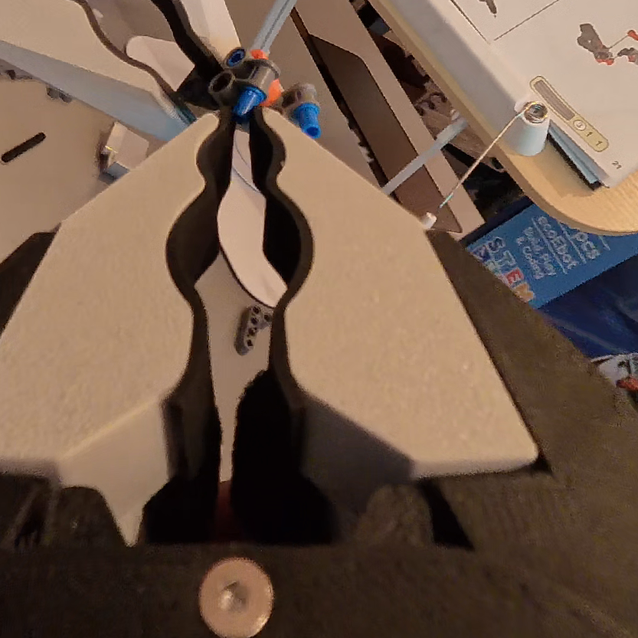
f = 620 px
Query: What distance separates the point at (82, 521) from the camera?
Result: Roughly 62 millimeters from the viewpoint.
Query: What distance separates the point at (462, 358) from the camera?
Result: Roughly 80 millimeters from the viewpoint.
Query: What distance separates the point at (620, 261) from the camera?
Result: Roughly 377 millimeters from the viewpoint.
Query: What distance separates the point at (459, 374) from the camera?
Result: Roughly 79 millimeters from the viewpoint.
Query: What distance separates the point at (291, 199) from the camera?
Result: Roughly 100 millimeters from the viewpoint.
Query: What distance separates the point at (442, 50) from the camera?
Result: Roughly 306 millimeters from the viewpoint.
